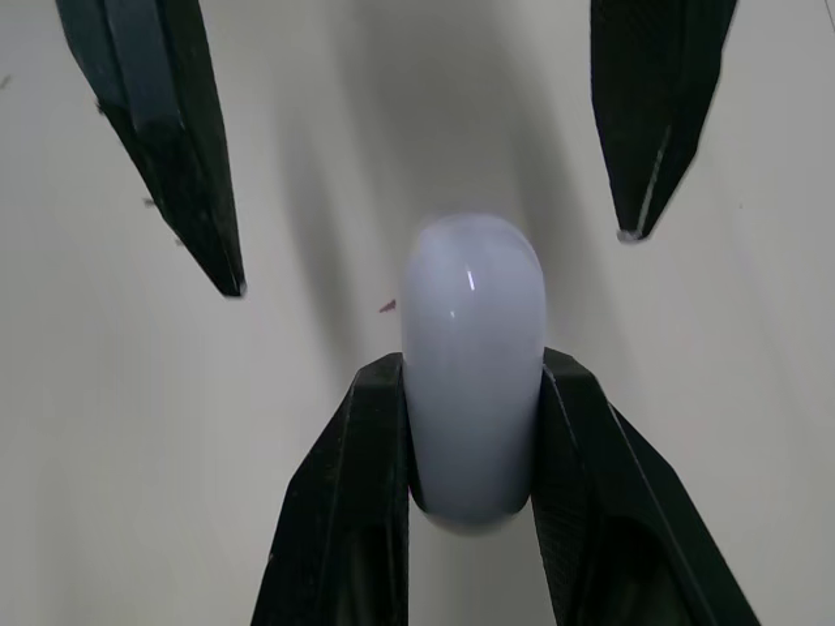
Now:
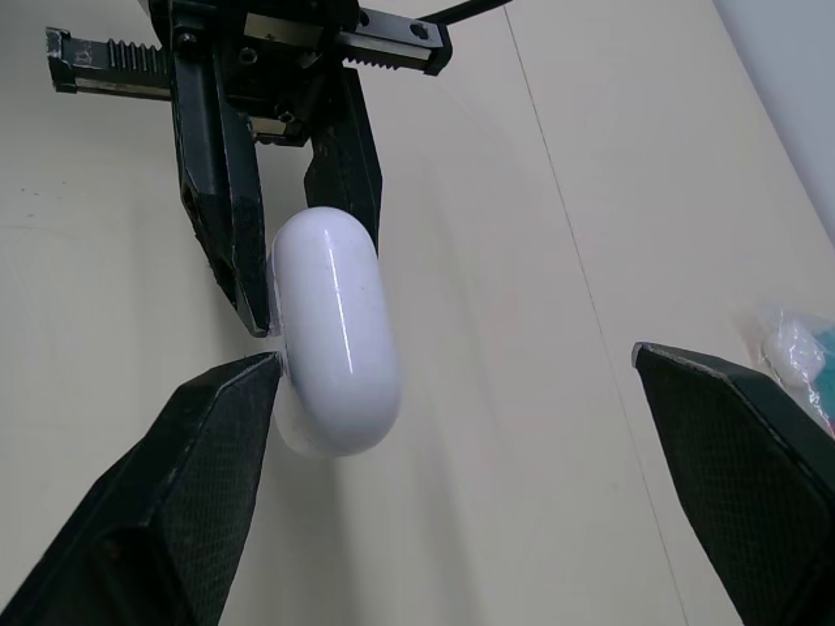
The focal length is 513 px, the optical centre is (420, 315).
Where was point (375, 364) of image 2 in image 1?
moved
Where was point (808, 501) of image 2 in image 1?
on the gripper
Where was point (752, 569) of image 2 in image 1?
on the gripper
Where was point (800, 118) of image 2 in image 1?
out of view
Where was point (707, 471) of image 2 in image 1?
on the gripper
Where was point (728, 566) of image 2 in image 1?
on the gripper
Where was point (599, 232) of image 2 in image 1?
out of view
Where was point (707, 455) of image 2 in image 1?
on the gripper
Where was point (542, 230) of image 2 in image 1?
out of view
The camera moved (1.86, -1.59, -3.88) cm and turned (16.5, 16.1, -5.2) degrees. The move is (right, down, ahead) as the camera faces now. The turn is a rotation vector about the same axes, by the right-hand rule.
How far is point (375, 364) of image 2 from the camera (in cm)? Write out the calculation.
In image 1: it moved, so can't triangulate
Estimated depth ≈ 9.8 cm
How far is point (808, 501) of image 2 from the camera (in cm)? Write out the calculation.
In image 1: it moves with the camera, so can't triangulate
Estimated depth ≈ 5.8 cm
